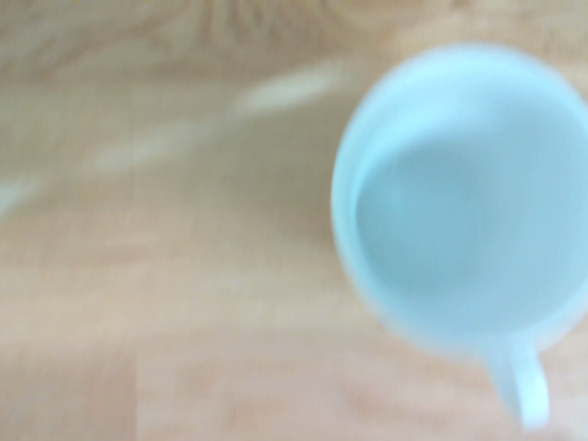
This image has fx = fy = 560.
Input: Point to a mug, then give the depth in centimeters.
Output: (459, 203), 24 cm
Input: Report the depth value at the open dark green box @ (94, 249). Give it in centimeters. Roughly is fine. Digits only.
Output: not found
